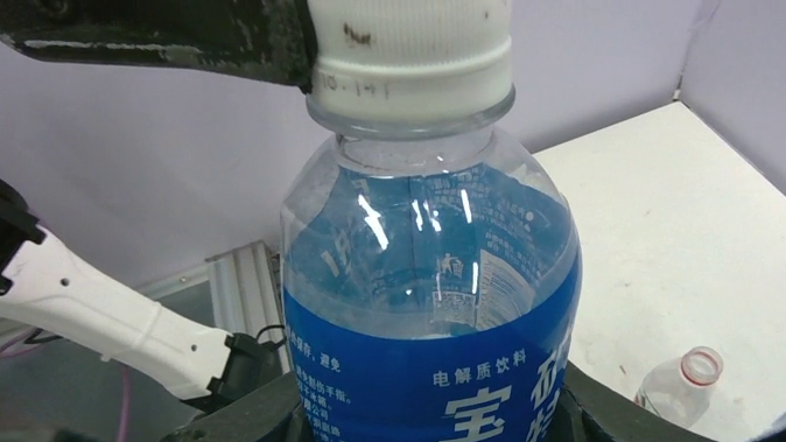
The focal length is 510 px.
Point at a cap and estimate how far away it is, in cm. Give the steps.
Pixel: (414, 67)
Edge pixels: (316, 62), (509, 62)
Size in the image = 509 - 316 = 193 px
True size ≈ 2.6 cm
Distance = focal length × true size / size in the image = 510 × 2.6 / 193 = 6.9 cm
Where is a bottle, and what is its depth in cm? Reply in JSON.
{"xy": [430, 253], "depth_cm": 7.6}
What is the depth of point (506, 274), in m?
0.077
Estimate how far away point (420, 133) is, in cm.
7.2
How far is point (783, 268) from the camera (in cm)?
66.0
